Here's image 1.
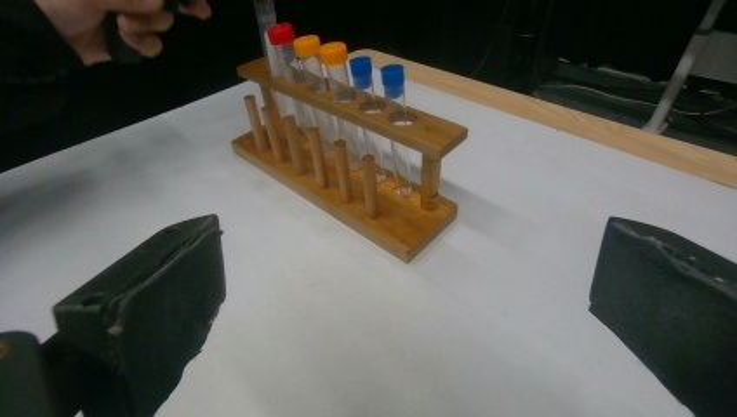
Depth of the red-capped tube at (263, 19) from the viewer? 13.0 inches
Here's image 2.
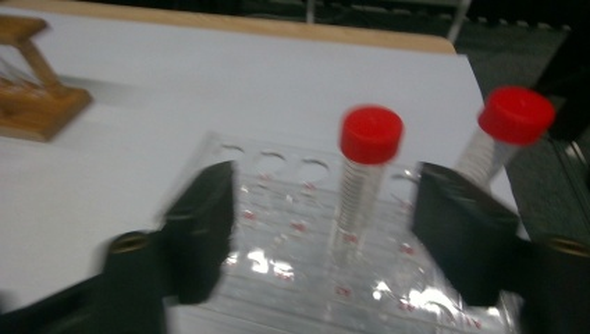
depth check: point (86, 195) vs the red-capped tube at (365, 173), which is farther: point (86, 195)
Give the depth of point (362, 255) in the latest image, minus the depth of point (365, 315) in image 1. -2.1 inches
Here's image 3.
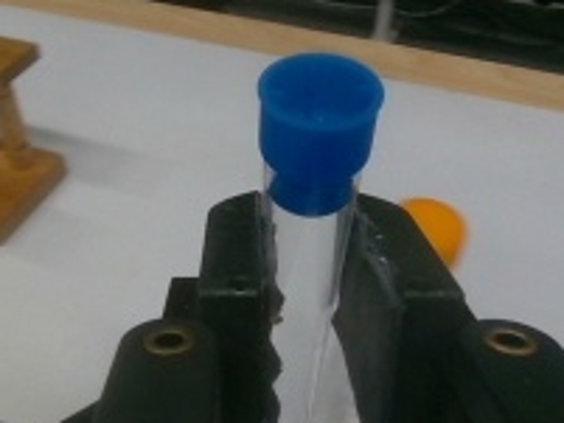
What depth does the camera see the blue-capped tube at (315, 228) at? 3.0 inches
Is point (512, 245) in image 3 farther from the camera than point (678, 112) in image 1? no
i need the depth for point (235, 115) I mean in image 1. 18.8 inches
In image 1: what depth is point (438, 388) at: 8.5 inches
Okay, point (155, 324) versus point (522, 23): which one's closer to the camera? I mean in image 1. point (155, 324)
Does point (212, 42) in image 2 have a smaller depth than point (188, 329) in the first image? no
